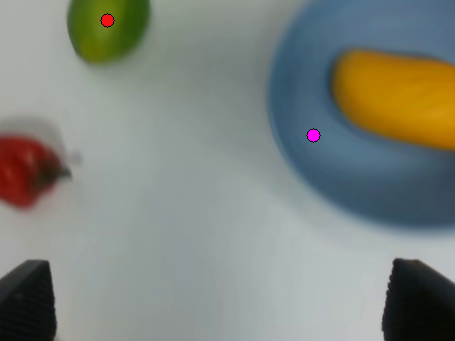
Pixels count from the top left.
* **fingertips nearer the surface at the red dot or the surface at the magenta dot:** The surface at the magenta dot
